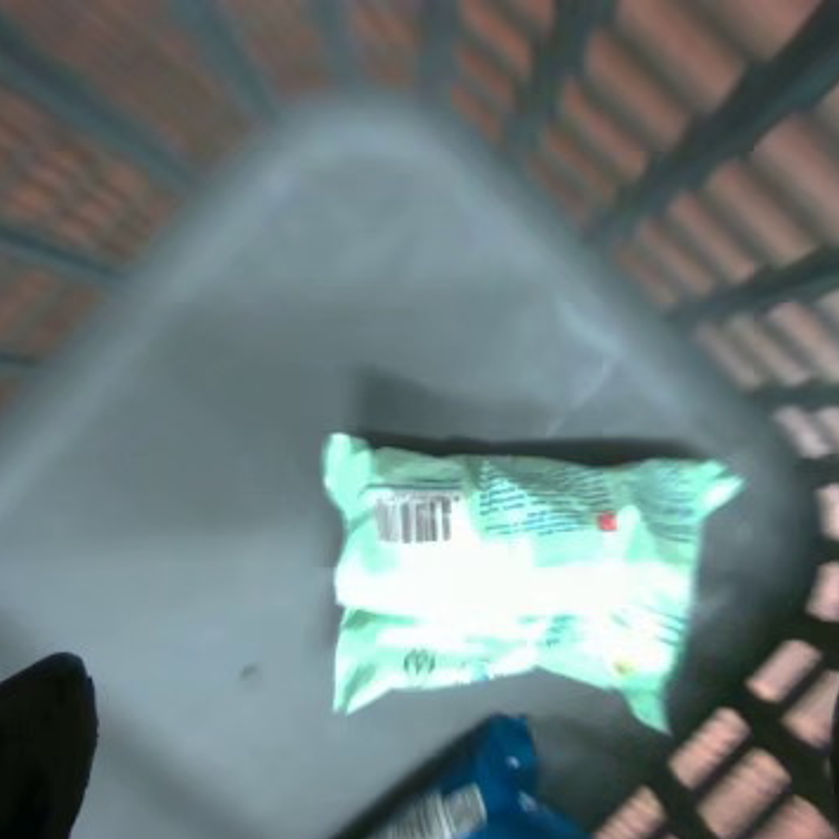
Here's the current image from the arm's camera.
Reading the picture upward from its lower edge, which comes last, the blue packet at (480,814) or the black barcode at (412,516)?
=> The black barcode.
Suppose you tipped the photo onto its side so its top edge faced right. Which of the blue packet at (480,814) or the black barcode would sit nearer the right edge?
=> The black barcode.
